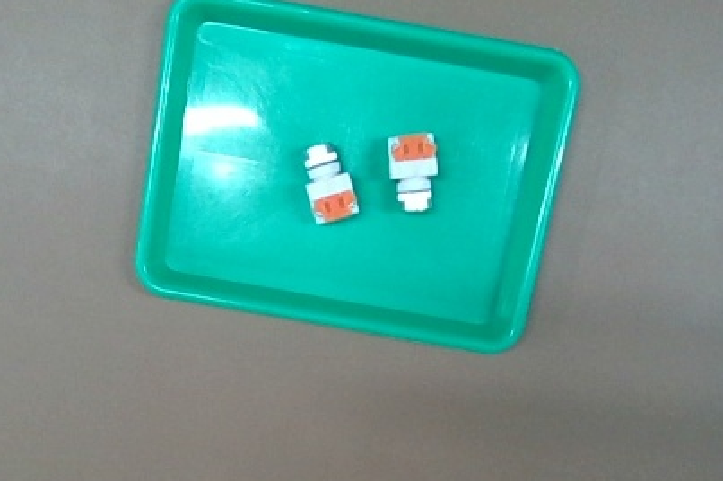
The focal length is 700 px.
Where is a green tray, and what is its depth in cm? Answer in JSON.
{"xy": [261, 243], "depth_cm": 61.3}
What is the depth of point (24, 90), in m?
0.59
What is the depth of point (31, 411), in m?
0.64
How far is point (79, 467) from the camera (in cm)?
65.3
